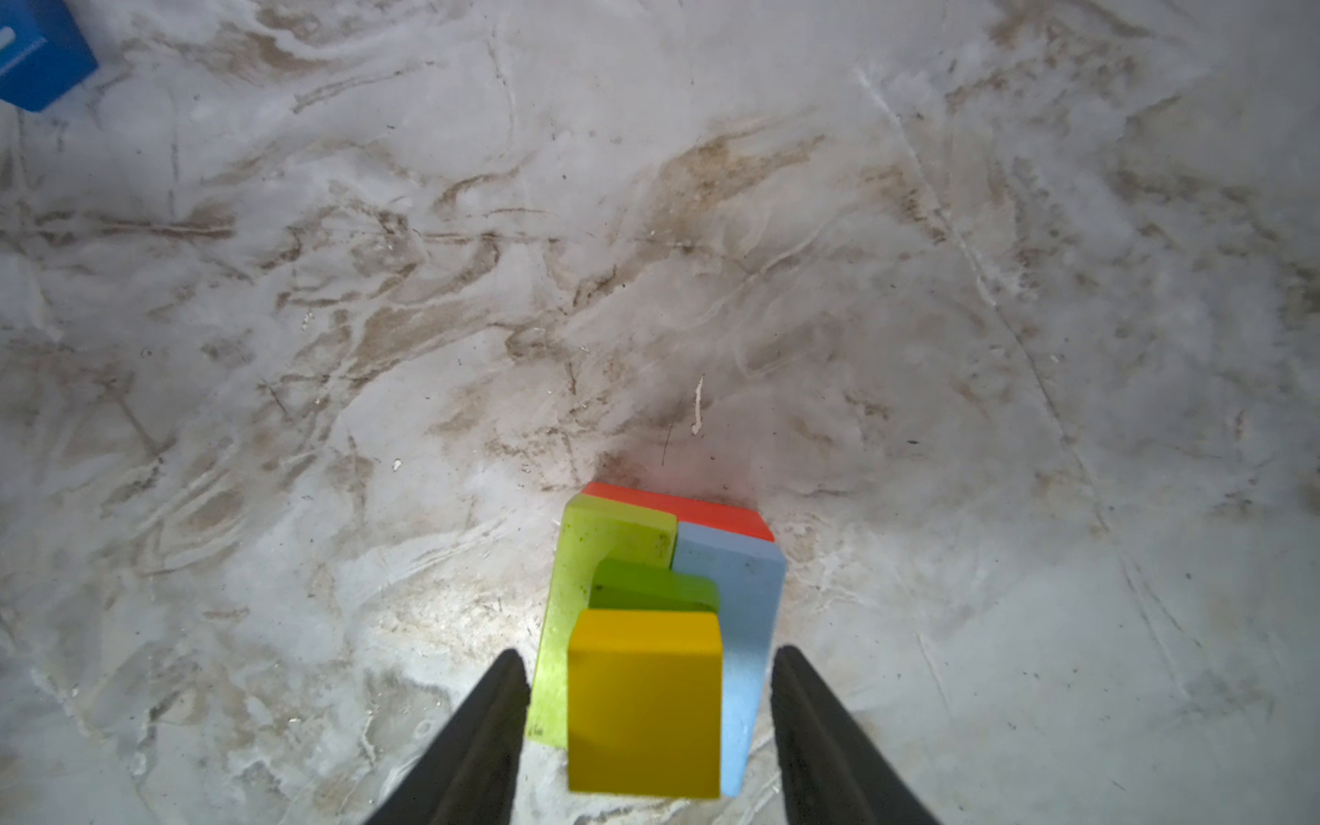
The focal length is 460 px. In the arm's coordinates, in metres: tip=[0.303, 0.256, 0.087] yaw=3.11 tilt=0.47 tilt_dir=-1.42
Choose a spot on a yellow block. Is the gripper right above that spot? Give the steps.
Yellow block: pixel (643, 657)
Going straight down, the gripper lands at: (644, 673)
Offset right in the image ≈ 0.001 m
Offset up in the image ≈ 0.006 m
Image right, in the arm's axes = (cos(yaw), sin(yaw)) = (cos(3.11), sin(3.11)) = (-1.000, 0.032)
Image up, in the arm's axes = (-sin(yaw), cos(yaw)) = (-0.032, -1.000)
Move = offset right × image right + offset up × image up = 0.001 × (-1.000, 0.032) + 0.006 × (-0.032, -1.000) = (-0.001, -0.006) m
Goal = tip + move = (0.303, 0.256) + (-0.001, -0.006) = (0.302, 0.250) m
Distance to move = √((-0.001)² + (-0.006)²) = 0.006 m
Lined up (within 0.02 m)? 0.006 < 0.02, so yes
